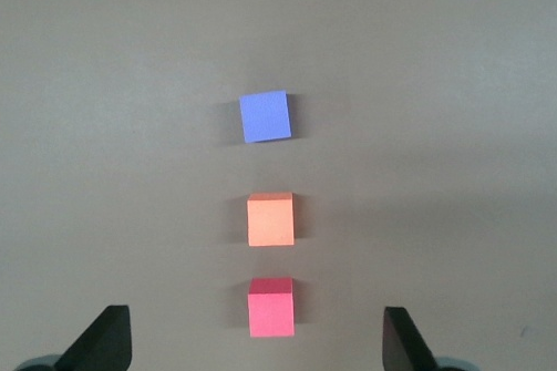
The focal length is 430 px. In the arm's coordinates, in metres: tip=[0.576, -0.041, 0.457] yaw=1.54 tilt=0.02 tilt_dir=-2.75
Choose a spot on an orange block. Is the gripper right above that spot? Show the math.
Orange block: pixel (271, 226)
Where the gripper would land: (280, 193)
Offset right in the picture ~ -0.012 m
Offset up in the picture ~ -0.039 m
Picture right, in the arm's axes = (cos(yaw), sin(yaw)) = (cos(1.54), sin(1.54)) = (0.031, 1.000)
Picture up, in the arm's axes = (-sin(yaw), cos(yaw)) = (-1.000, 0.031)
Move = offset right * picture right + offset up * picture up = -0.012 * (0.031, 1.000) + (-0.039) * (-1.000, 0.031) = (0.039, -0.013) m
Target = tip + move = (0.576, -0.041) + (0.039, -0.013) = (0.615, -0.054) m
Distance to move = sqrt(0.039**2 + (-0.013)**2) = 0.041 m
Lined up (within 0.02 m)? 0.041 >= 0.02, so no
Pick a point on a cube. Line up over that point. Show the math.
Cube: pixel (271, 315)
Where the gripper would land: (280, 193)
Offset right in the picture ~ -0.015 m
Offset up in the picture ~ -0.165 m
Picture right, in the arm's axes = (cos(yaw), sin(yaw)) = (cos(1.54), sin(1.54)) = (0.031, 1.000)
Picture up, in the arm's axes = (-sin(yaw), cos(yaw)) = (-1.000, 0.031)
Move = offset right * picture right + offset up * picture up = -0.015 * (0.031, 1.000) + (-0.165) * (-1.000, 0.031) = (0.165, -0.020) m
Target = tip + move = (0.576, -0.041) + (0.165, -0.020) = (0.741, -0.061) m
Distance to move = sqrt(0.165**2 + (-0.020)**2) = 0.166 m
Lined up before moving (within 0.02 m)? 0.166 >= 0.02, so no
